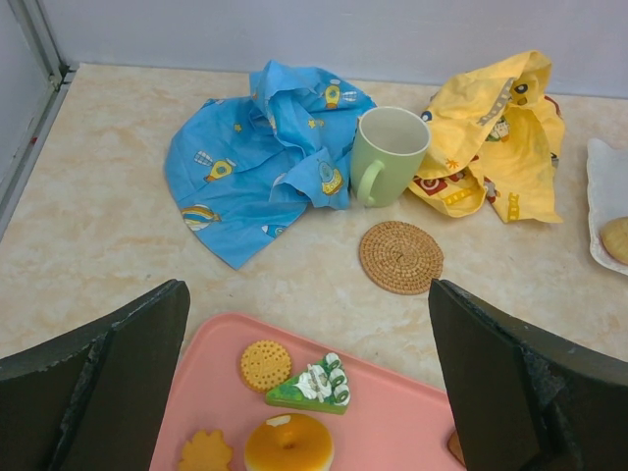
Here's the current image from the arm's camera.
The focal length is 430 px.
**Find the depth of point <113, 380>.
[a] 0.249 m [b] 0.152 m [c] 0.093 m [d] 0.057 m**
c

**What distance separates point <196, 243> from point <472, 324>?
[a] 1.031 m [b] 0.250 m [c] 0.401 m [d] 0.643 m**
c

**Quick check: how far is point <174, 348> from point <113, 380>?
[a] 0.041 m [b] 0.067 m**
a

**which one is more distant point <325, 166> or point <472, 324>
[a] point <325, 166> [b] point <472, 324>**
a

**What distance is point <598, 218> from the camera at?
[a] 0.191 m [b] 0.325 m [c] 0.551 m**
c

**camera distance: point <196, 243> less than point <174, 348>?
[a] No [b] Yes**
a

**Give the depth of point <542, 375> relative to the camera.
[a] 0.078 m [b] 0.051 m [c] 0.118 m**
a

